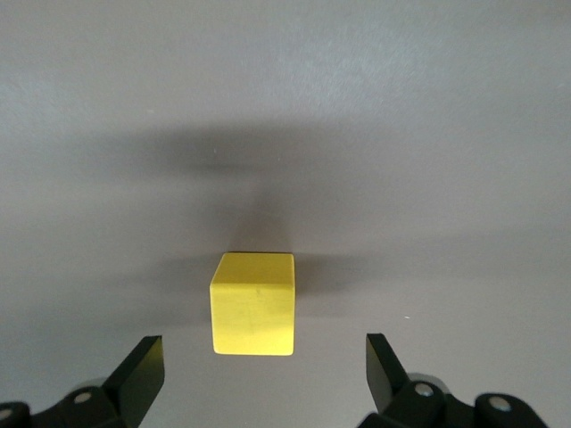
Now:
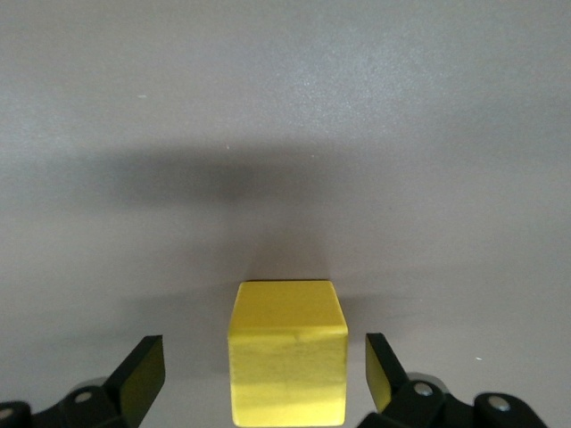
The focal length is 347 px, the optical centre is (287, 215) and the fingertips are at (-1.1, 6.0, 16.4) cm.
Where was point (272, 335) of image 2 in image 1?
[241, 289]
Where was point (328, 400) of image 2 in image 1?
[281, 337]
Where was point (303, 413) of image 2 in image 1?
[263, 345]
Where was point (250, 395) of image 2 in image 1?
[225, 331]
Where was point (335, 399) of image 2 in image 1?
[286, 336]
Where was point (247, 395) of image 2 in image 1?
[223, 331]
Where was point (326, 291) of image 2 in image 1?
[287, 260]
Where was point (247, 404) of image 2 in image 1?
[223, 338]
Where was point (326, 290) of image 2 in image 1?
[287, 259]
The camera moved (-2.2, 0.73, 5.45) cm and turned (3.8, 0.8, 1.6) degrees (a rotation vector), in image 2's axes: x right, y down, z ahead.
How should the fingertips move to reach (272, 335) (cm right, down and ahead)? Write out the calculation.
Same point in image 1: (241, 289)
Lens distortion: small
Without the rotation = (241, 289) rotated by (-3.8, -0.8, -1.6) degrees = (238, 315)
Parallax in x = 238 − 272 = -34 px
Pixels from centre = 238 − 287 = -49 px
Depth = (focal length × move right − pixels from centre × move ahead) / parallax = (347 × (-2.2) − (-49) × 5.45) / (-34) = (-763.4 − (-267.05)) / (-34) = -496.35 / (-34) = 14.6 cm
Right of the camera = (x − centre x) × depth / focal length = (272 − 287) × 14.6 / 347 = -0.6 cm
Down from the camera = (y − centre y) × depth / focal length = (335 − 215) × 14.6 / 347 = 5.0 cm
Offset = (right, down, depth) − fingertips = (-0.6, 5.0, 14.6) − (-1.1, 6.0, 16.4) = (0.5, -1.0, -1.8) cm
Is that point where the fingertips would close? maybe
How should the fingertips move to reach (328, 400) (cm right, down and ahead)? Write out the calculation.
Same point in image 1: (281, 337)
Lens distortion: small
Without the rotation = (281, 337) rotated by (-3.8, -0.8, -1.6) degrees = (280, 364)
Parallax in x = 280 − 328 = -48 px
Pixels from centre = 280 − 287 = -7 px
Depth = (focal length × move right − pixels from centre × move ahead) / parallax = (347 × (-2.2) − (-7) × 5.45) / (-48) = (-763.4 − (-38.15)) / (-48) = -725.25 / (-48) = 15.1 cm
Right of the camera ≈ 1.8 cm
Down from the camera ≈ 8.2 cm
Offset = (right, down, depth) − fingertips = (1.8, 8.2, 15.1) − (-1.1, 6.0, 16.4) = (2.9, 2.2, -1.3) cm
Is that point where the fingertips would close? no
